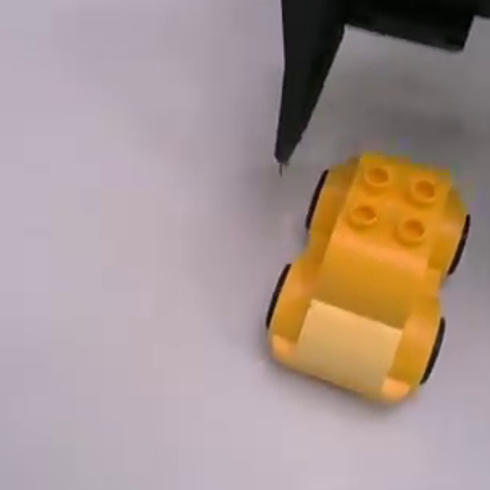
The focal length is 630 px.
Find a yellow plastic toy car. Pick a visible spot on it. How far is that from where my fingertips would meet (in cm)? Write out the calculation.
Where the fingertips would meet: at (221, 448), depth ~ 9.5 cm
Yellow plastic toy car: at (353, 319), depth ~ 21.0 cm
Ahead = object depth - fingertip depth = 21.0 - 9.5 = 11.5 cm
Right of the fingertips ~ 4.5 cm
Down from the fingertips ~ -0.1 cm
Total distance = sqrt(ahead**2 + right**2 + down**2) = sqrt(11.5**2 + 4.5**2 + (-0.1)**2) = 12.3 cm
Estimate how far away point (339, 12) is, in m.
0.23
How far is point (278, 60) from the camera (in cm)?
32.7
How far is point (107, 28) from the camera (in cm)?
34.3
